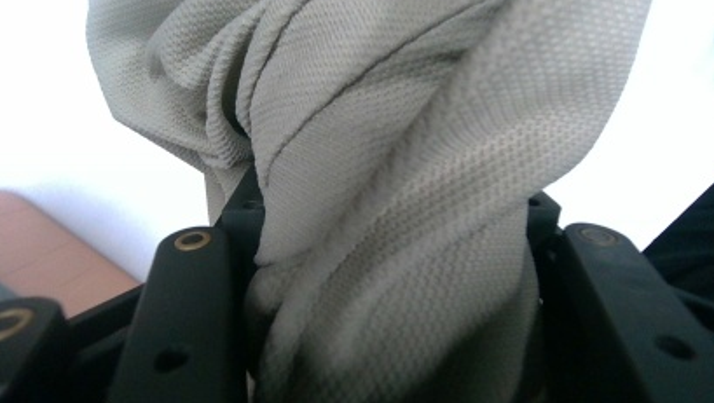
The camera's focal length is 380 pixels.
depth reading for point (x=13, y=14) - 21.4 cm.
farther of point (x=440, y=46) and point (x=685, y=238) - Point (x=685, y=238).
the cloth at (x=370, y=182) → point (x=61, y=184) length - 25.3 cm.
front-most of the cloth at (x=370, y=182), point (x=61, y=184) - The cloth at (x=370, y=182).
